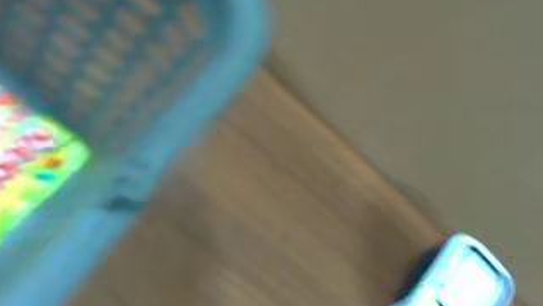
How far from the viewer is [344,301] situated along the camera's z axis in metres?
0.618

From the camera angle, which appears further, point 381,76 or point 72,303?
point 381,76

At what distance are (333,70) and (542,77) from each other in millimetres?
227

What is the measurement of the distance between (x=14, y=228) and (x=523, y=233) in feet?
1.853

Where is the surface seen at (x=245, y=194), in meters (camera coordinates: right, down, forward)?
(-0.029, 0.044, 0.610)

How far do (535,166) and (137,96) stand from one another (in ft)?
1.437

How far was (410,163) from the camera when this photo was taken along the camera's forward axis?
27.30 inches

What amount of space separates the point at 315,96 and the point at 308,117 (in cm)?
2.8

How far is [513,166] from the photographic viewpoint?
619 mm

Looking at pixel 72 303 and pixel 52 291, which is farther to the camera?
pixel 72 303

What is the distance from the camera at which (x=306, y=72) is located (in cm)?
67.9

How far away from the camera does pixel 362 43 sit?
60.8 centimetres

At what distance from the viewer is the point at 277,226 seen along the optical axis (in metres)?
0.616

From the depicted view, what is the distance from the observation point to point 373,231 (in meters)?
0.682

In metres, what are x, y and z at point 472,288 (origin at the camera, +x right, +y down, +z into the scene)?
(0.221, 0.148, 0.617)

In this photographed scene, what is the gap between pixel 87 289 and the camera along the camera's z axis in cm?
48.7

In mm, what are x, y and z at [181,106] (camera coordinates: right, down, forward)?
(-44, -23, 271)

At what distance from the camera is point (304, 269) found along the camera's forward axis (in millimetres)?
610

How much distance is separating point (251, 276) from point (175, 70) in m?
0.280

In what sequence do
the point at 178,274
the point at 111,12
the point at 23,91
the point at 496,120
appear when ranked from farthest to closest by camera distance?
the point at 496,120 > the point at 178,274 > the point at 23,91 > the point at 111,12

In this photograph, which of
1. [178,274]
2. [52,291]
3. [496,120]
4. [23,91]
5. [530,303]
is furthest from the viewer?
[530,303]

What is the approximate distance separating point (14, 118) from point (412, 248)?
48.5 centimetres

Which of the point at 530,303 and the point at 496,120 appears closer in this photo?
the point at 496,120
